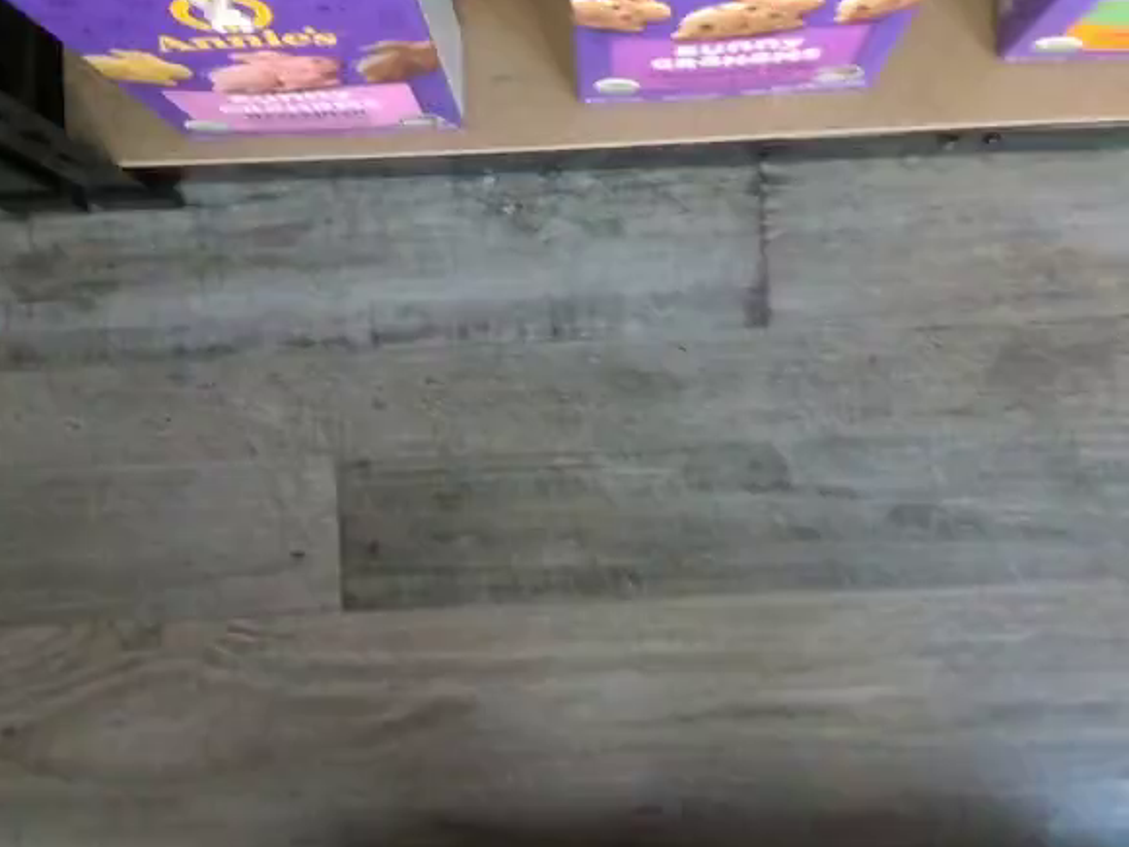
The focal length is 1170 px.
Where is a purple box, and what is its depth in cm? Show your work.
Position in the image: (665, 32)
Endpoints: (576, 33), (900, 33)
Size in the image = 900 - 576 = 324 px
Real size: about 13.6 cm
Distance from the camera = focal length * real size / size in the image = 1170 * 13.6 / 324 = 49.1 cm
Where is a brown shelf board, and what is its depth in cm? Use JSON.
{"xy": [945, 84], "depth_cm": 56.0}
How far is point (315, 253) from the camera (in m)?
0.651
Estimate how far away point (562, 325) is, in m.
0.638
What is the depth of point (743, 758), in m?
0.620
